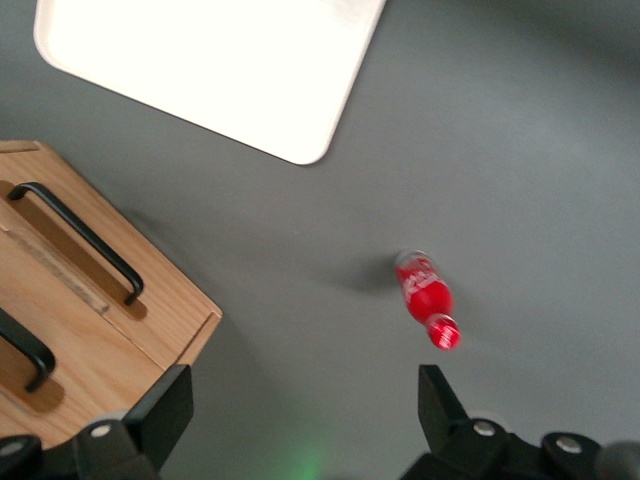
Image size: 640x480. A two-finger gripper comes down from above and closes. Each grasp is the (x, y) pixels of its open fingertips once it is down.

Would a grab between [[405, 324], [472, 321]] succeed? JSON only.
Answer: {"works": true}

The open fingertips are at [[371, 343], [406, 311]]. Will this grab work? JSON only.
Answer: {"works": false, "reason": "misses"}

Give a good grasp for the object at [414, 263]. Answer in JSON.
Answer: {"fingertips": [[420, 337], [457, 305]]}

